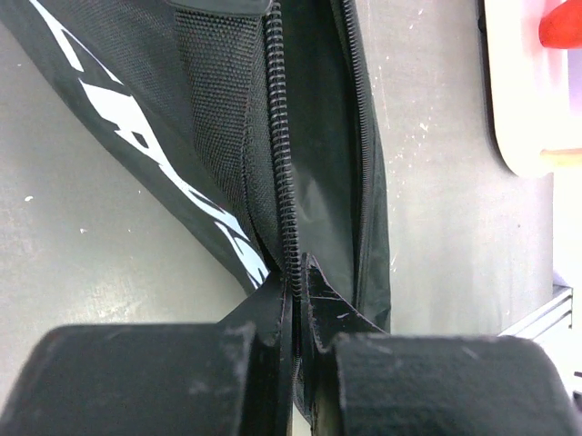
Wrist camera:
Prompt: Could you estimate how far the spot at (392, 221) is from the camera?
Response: 0.387 meters

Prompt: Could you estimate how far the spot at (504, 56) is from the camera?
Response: 0.442 meters

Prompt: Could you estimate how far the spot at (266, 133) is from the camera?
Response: 0.101 meters

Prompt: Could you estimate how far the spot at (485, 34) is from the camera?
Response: 0.449 meters

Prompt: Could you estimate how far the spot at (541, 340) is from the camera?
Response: 0.613 meters

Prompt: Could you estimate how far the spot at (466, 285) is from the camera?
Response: 0.474 meters

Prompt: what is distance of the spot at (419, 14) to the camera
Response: 0.385 meters

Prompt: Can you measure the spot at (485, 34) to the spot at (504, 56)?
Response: 0.038 meters

